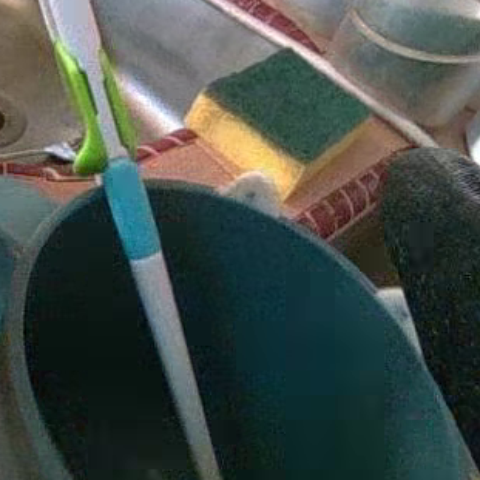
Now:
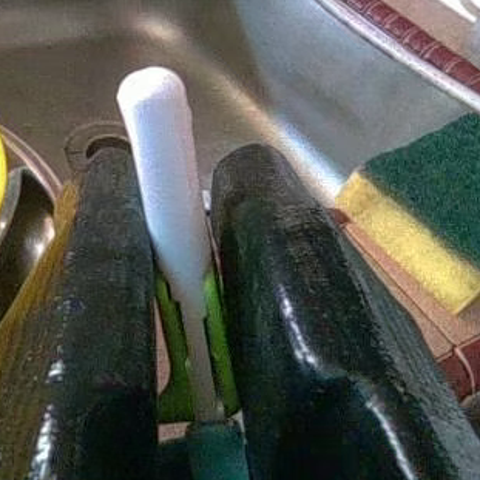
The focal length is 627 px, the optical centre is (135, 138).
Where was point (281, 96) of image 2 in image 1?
[127, 51]
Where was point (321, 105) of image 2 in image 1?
[163, 59]
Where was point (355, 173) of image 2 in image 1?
[200, 95]
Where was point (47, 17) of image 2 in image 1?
out of view
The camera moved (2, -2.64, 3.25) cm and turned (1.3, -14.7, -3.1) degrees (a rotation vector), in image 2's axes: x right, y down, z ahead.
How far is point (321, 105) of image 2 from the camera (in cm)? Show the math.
In image 1: (163, 59)
Lens distortion: small
With the camera's turn undone = (163, 59) rotated by (-1.3, 14.7, 3.1) degrees = (334, 76)
Shift in y = 76 - 105 = -29 px
Pixels from centre = 76 - 138 = -62 px
Depth = (focal length * move down - pixels from centre * move ahead) / shift = (627 * (-2.64) - (-62) * 3.25) / (-29) = (-1655.28 - (-201.5)) / (-29) = -1453.78 / (-29) = 50.1 cm
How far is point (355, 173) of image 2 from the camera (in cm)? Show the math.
In image 1: (200, 95)
Lens distortion: small
With the camera's turn undone = (200, 95) rotated by (-1.3, 14.7, 3.1) degrees = (373, 115)
Shift in y = 115 - 173 = -58 px
Pixels from centre = 115 - 138 = -23 px
Depth = (focal length * move down - pixels from centre * move ahead) / shift = (627 * (-2.64) - (-23) * 3.25) / (-58) = (-1655.28 - (-74.75)) / (-58) = -1580.53 / (-58) = 27.3 cm
